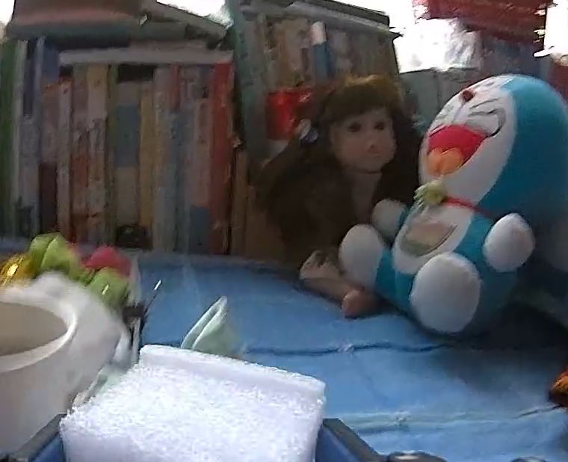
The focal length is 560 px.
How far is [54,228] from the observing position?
2.096 feet

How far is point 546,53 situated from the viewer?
730mm

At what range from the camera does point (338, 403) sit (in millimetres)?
329

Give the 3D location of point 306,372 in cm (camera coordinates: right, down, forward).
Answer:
(1.6, 9.4, 36.7)

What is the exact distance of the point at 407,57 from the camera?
2.343 feet

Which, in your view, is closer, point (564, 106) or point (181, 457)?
point (181, 457)

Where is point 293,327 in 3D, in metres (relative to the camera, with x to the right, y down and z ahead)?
(0.008, 0.077, 0.448)

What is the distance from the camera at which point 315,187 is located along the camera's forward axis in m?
0.57

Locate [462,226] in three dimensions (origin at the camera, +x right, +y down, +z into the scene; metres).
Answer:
(0.146, -0.006, 0.438)

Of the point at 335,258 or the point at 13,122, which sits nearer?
the point at 335,258

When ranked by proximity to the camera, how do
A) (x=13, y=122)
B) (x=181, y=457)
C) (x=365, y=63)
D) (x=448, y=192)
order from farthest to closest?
1. (x=365, y=63)
2. (x=13, y=122)
3. (x=448, y=192)
4. (x=181, y=457)

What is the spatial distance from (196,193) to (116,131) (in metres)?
0.12

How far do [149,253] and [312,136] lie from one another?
22.8 cm

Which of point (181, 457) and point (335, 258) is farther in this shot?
point (335, 258)

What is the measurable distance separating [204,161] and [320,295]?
23.0 cm

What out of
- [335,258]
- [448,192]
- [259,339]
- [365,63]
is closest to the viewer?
[259,339]

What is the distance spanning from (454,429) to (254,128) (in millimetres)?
448

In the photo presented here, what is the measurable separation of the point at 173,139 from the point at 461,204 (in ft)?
1.18

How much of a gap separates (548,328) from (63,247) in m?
0.44

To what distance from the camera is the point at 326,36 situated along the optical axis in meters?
0.70

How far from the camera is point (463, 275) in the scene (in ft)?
1.25

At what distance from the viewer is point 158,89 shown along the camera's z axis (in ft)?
2.12

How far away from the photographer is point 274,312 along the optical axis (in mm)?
481
